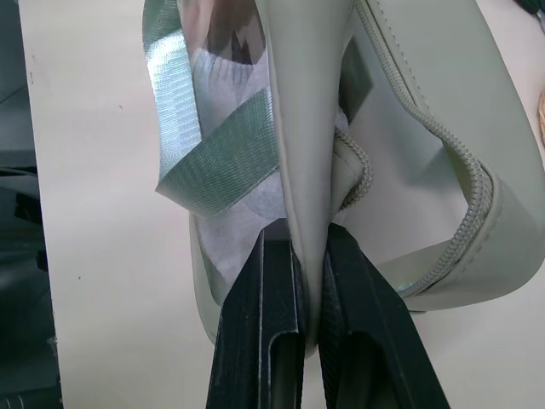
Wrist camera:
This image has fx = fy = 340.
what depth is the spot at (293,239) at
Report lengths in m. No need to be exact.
0.07 metres
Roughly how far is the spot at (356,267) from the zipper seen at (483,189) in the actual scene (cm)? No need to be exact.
4 centimetres
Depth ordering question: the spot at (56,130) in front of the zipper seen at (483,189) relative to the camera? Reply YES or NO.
NO
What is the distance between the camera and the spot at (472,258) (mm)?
80 millimetres
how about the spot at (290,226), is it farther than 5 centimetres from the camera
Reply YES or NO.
YES
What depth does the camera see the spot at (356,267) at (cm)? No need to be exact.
7 centimetres
